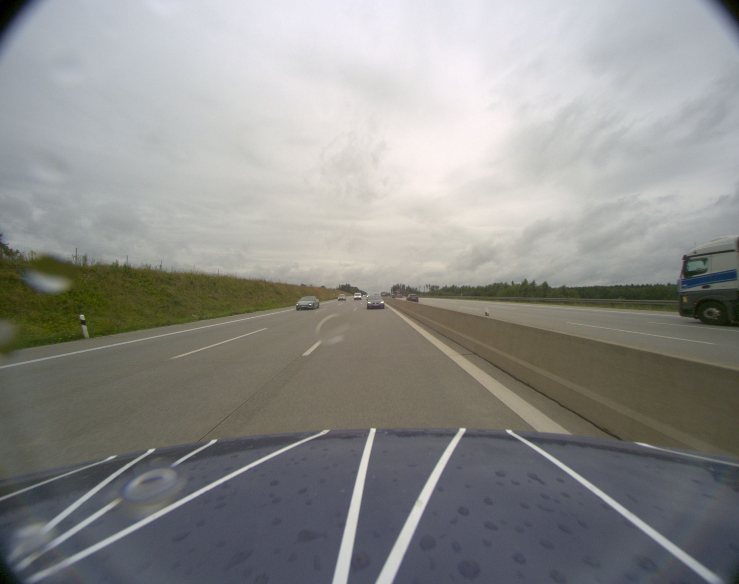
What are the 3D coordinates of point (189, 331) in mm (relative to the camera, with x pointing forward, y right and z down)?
(14117, -9475, 2066)

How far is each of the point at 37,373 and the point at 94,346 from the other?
177 inches

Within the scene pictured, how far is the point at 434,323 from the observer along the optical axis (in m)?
10.8

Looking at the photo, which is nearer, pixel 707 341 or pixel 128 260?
pixel 707 341

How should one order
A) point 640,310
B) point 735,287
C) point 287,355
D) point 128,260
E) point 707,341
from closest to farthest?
1. point 287,355
2. point 707,341
3. point 735,287
4. point 640,310
5. point 128,260

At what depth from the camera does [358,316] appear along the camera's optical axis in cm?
1962

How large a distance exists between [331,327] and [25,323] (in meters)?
14.9

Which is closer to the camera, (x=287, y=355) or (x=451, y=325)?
(x=287, y=355)

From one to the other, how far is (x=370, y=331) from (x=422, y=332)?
88.9 inches

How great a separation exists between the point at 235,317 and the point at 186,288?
9.05m

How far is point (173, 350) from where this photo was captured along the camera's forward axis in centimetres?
878

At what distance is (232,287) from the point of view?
3617 cm

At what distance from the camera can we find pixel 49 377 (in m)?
6.16

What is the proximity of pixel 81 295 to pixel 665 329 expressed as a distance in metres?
31.7

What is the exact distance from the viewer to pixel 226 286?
35008 mm

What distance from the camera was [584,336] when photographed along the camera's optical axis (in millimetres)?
10275

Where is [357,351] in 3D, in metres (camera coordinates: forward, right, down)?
(7.68, -0.33, 1.73)

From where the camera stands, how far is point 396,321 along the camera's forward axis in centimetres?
1501

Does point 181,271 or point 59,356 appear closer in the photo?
point 59,356

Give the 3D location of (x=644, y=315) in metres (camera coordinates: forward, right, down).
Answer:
(16.39, 17.36, 1.49)

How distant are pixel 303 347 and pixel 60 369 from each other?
5973 mm

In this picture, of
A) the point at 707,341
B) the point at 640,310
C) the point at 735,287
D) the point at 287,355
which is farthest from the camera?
the point at 640,310

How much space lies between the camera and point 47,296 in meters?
15.4
